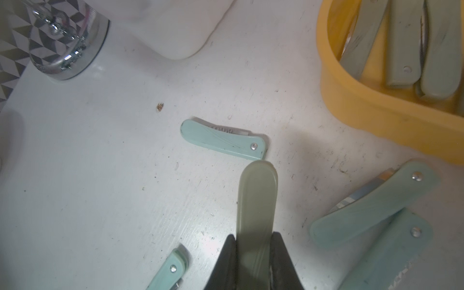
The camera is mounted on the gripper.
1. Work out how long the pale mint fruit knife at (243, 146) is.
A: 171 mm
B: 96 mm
B: 96 mm
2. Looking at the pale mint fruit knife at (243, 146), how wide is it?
20 mm
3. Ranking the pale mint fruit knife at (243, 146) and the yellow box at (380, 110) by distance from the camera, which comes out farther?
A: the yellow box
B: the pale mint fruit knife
B: the pale mint fruit knife
